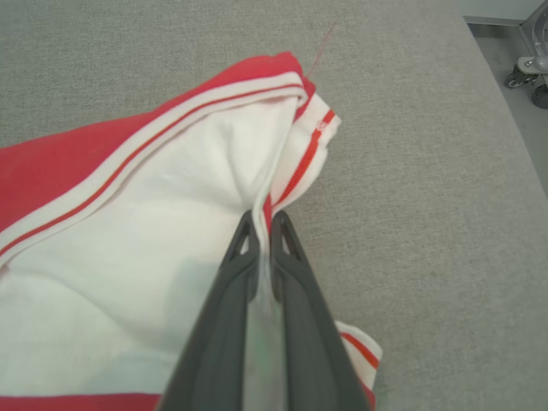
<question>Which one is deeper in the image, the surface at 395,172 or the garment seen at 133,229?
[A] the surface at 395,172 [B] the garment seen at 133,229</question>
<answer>A</answer>
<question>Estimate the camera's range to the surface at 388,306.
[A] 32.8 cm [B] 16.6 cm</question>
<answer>B</answer>
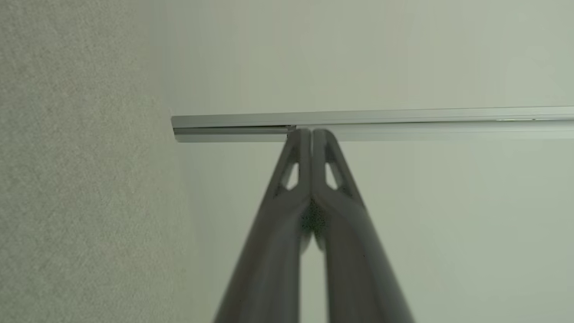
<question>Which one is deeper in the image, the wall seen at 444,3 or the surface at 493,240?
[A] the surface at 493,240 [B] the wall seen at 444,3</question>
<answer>A</answer>
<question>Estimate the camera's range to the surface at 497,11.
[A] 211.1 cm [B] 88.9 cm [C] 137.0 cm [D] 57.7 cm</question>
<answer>D</answer>
